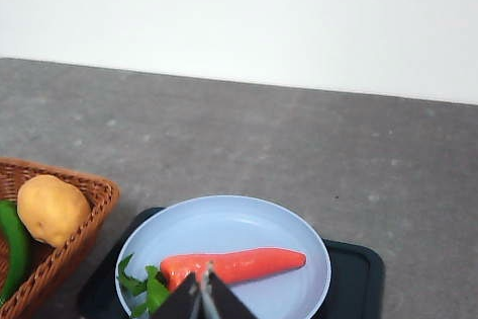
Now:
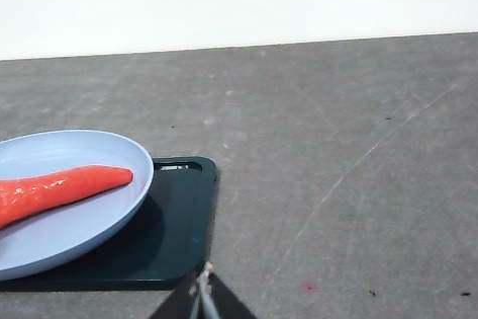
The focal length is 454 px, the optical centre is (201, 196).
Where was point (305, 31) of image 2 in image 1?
out of view
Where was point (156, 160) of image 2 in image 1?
[324, 241]
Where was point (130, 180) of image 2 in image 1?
[304, 264]
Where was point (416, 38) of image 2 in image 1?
out of view
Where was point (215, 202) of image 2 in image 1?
[381, 304]
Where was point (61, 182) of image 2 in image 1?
[248, 264]
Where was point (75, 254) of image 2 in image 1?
out of view
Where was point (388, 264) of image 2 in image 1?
out of view
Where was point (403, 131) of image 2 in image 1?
out of view
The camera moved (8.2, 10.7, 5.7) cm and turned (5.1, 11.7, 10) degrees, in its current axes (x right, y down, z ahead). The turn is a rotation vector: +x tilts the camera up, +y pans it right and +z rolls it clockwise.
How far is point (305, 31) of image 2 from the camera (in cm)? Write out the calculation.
In image 1: out of view, so can't triangulate
Depth ≈ 69.7 cm
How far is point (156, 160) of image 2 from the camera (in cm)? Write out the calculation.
In image 1: (324, 241)
Lens distortion: small
Corrected for the turn = (324, 241) rotated by (-5.1, -11.7, -10) degrees = (239, 266)
Shift in y = 266 − 160 = 106 px
Pixels from centre = 266 − 196 = 70 px
Depth = (focal length × move down − pixels from centre × move ahead) / shift = (454 × 10.7 − 70 × 5.7) / 106 = (4857.8 − 399) / 106 = 4458.8 / 106 = 42.1 cm
